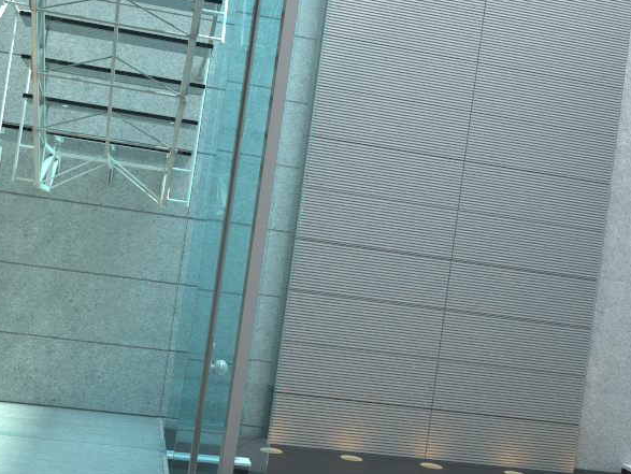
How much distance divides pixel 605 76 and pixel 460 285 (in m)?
1.65

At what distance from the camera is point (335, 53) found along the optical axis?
576 cm

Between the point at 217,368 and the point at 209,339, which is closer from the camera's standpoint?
the point at 217,368

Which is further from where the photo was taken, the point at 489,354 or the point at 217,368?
the point at 489,354

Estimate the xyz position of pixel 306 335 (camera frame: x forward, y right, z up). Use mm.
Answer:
(5742, -51, -595)

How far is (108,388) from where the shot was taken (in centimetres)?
569

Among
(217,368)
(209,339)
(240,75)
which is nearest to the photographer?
(217,368)

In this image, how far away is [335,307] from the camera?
5764mm

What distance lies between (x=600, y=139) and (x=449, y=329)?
1.57 metres

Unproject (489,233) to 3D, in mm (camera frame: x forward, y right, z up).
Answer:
(5952, 1091, 20)

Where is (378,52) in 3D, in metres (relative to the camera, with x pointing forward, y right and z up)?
(5.81, 0.39, 1.13)

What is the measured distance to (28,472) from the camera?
13.5 ft

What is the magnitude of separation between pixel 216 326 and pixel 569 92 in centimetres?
394

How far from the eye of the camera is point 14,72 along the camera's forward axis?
18.3 feet

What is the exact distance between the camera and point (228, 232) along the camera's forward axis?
9.31ft

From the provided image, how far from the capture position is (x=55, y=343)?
564 cm

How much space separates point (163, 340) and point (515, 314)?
2187 millimetres

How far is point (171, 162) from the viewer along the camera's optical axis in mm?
4564

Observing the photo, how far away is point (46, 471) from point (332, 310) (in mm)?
2119

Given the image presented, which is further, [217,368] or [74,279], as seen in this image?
[74,279]

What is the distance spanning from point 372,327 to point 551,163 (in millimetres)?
1552

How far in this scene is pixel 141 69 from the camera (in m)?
5.72

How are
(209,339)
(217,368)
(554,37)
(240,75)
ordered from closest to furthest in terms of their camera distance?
(217,368), (209,339), (240,75), (554,37)
